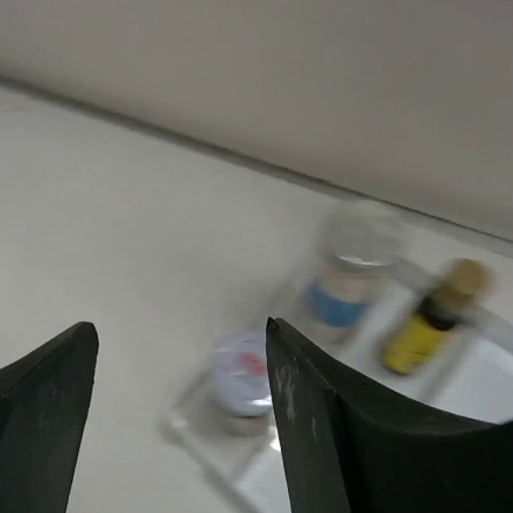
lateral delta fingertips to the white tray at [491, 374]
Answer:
Close to 26.7 centimeters to the right.
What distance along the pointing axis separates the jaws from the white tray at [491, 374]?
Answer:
Roughly 10.6 centimeters.
